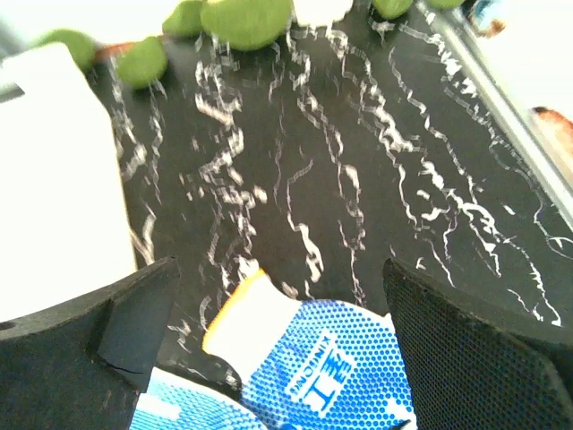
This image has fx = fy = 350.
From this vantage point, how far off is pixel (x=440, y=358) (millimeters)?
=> Estimated at 97 millimeters.
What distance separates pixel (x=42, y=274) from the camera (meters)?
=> Approximately 0.32 meters.
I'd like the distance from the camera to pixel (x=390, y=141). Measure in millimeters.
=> Estimated at 338 millimeters.
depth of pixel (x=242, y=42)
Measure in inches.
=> Pixel (x=242, y=42) sits about 16 inches away.
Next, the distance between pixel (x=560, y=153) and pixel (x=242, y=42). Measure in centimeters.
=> About 36 centimeters, straight-line.
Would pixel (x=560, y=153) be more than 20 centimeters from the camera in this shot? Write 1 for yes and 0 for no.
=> 1
